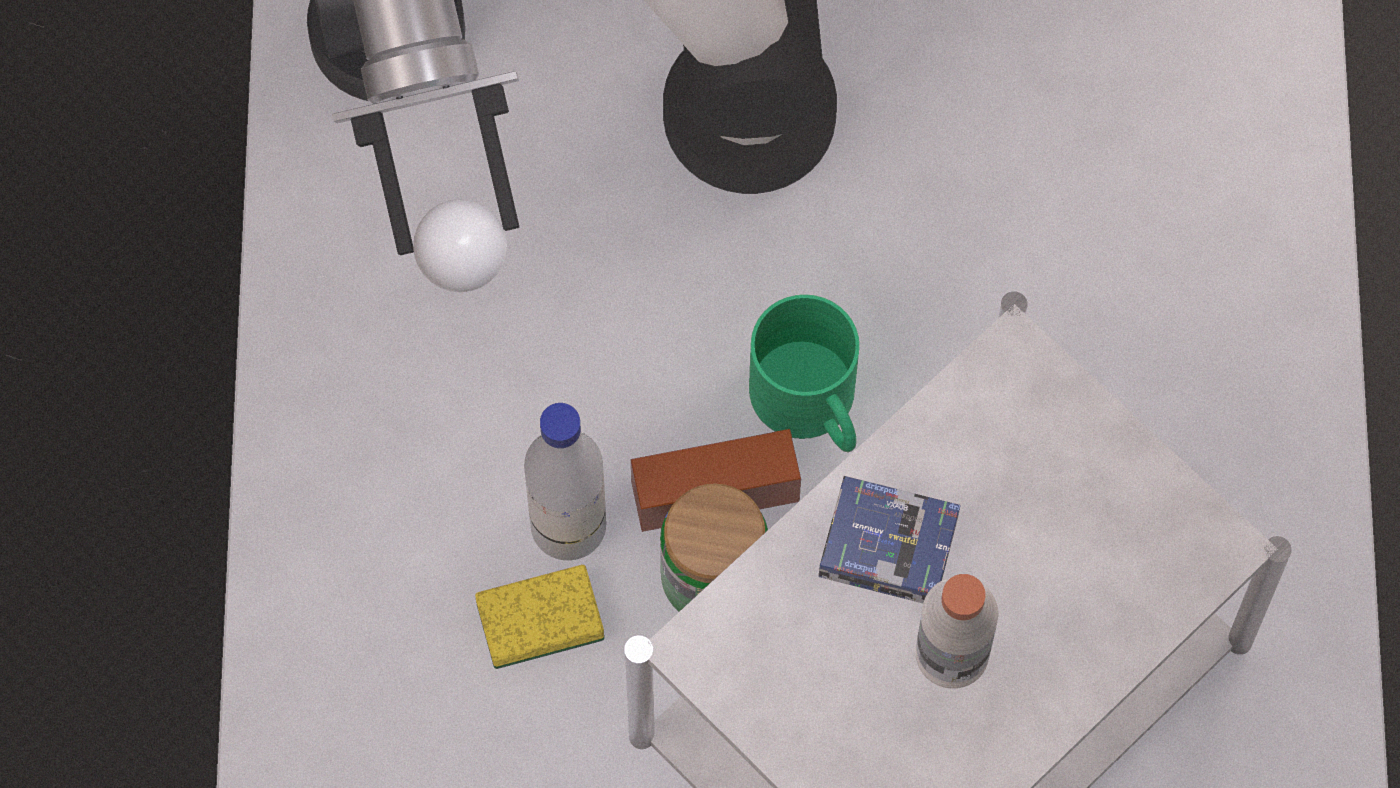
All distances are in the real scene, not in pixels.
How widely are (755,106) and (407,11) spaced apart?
404 mm

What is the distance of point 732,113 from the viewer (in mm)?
3243

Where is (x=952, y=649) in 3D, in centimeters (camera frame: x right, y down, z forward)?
(17.7, 17.9, 289.5)

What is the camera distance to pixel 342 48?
330.9 cm

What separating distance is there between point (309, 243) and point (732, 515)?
450mm

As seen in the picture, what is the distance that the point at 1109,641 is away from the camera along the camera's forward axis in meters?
2.99

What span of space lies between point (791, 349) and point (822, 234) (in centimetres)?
10.6

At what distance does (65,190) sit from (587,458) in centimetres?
120.6

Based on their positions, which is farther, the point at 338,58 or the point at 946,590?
the point at 338,58

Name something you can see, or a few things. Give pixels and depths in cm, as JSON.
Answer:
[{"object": "ball", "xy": [459, 245], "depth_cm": 292.1}]

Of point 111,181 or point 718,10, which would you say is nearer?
point 718,10

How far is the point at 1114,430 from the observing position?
305.2cm

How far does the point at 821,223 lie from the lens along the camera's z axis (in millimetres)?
3357

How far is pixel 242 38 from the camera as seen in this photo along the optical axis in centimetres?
420.8

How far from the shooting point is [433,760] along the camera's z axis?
125.73 inches

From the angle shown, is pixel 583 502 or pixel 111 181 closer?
pixel 583 502

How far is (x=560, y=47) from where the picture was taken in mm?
3413

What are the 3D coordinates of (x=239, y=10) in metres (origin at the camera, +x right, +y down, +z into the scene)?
(-0.471, -0.392, 4.219)
